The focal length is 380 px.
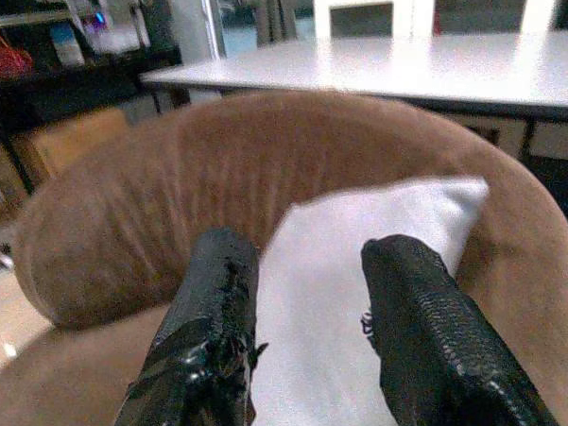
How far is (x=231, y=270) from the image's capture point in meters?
0.07

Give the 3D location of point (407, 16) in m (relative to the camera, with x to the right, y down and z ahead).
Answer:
(0.376, -0.596, 1.171)

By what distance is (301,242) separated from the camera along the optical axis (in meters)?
0.38

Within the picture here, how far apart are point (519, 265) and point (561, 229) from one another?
71 millimetres

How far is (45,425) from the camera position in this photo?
0.53m

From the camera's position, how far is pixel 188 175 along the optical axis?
2.238ft

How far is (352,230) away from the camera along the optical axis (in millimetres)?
343

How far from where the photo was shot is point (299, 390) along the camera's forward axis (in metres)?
0.29

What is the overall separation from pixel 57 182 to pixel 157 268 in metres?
0.23

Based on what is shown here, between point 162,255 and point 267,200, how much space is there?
0.24 meters

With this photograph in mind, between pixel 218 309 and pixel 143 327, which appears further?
pixel 143 327

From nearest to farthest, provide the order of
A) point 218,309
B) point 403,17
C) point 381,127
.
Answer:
1. point 218,309
2. point 381,127
3. point 403,17

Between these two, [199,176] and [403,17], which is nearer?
[199,176]

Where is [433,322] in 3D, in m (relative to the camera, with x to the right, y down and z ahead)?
(0.025, 0.018, 0.064)

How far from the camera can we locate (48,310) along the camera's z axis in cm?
68.3

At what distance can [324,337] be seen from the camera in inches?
11.72

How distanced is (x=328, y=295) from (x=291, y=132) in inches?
13.63

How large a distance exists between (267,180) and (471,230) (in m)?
0.33

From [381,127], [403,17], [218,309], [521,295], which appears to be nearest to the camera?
[218,309]

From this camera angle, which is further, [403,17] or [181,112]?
[403,17]

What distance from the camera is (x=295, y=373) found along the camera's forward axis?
298mm

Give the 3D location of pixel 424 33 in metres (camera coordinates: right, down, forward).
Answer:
(0.421, -0.536, 1.154)

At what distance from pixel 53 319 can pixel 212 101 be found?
495mm
